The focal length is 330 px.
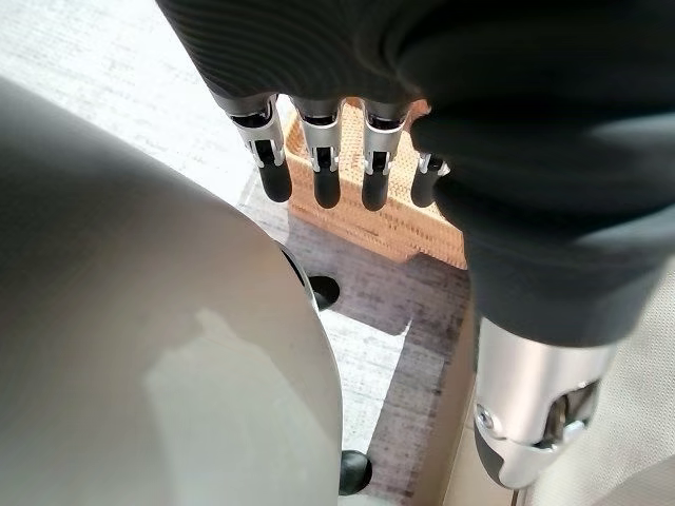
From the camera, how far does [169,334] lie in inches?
2.55

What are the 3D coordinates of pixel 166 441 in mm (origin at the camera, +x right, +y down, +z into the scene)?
(-33, 31, 60)

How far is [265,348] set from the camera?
0.287 ft

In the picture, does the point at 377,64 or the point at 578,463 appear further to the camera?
the point at 578,463

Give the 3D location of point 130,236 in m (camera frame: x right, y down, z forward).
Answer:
(-0.040, -0.007, 0.062)

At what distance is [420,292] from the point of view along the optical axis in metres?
0.675

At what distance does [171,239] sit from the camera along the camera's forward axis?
6.9cm

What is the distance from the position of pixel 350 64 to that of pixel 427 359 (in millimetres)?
640

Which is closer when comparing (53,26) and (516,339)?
(516,339)

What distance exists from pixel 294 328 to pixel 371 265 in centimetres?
56.9

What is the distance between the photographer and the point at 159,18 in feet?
2.238

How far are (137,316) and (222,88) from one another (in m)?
0.066

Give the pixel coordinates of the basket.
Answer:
(402, 221)

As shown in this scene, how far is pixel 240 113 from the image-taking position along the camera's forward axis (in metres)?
0.113

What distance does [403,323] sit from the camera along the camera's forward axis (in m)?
0.653

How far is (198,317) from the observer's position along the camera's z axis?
0.071 m

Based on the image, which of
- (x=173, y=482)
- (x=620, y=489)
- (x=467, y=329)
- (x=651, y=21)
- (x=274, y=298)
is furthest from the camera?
(x=467, y=329)

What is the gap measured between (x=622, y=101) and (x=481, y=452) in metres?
0.083
